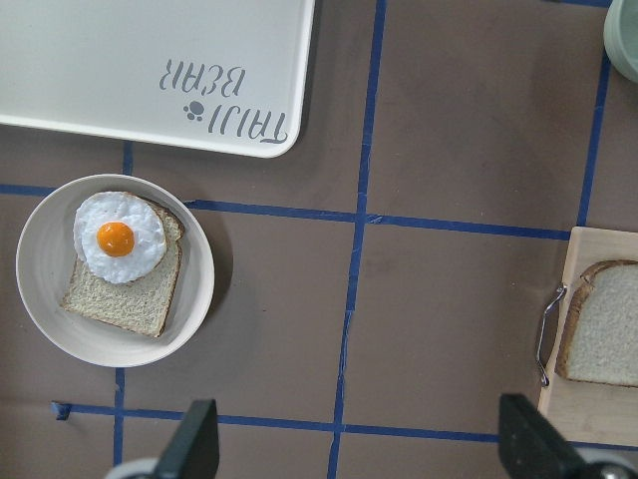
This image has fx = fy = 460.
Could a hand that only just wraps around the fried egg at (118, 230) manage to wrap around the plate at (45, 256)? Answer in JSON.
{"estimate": "no"}
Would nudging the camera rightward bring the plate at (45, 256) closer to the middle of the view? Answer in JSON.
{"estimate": "no"}
